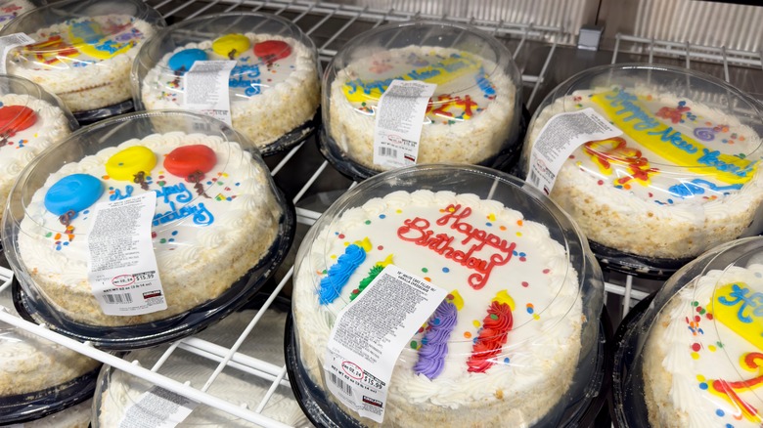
The black plastic cake base located at (172,322) — depth?
838 millimeters.
The round cake located at (183,227) — depth?
844 millimeters.
The clear plastic cake container located at (447,113) — depth?
933 millimeters.
